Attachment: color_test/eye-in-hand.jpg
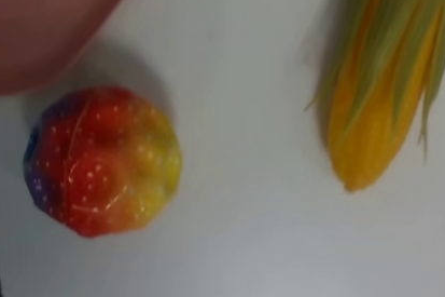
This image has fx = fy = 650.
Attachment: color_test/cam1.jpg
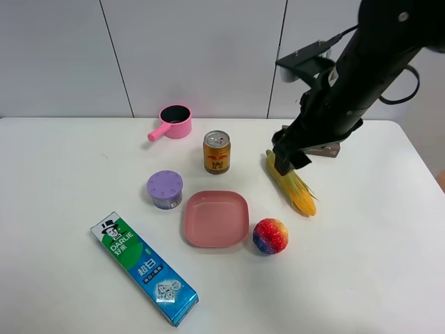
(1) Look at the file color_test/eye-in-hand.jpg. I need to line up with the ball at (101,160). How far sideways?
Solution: Left 4.7 cm
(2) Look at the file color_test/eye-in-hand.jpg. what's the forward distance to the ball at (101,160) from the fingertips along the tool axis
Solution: Approximately 13.0 cm
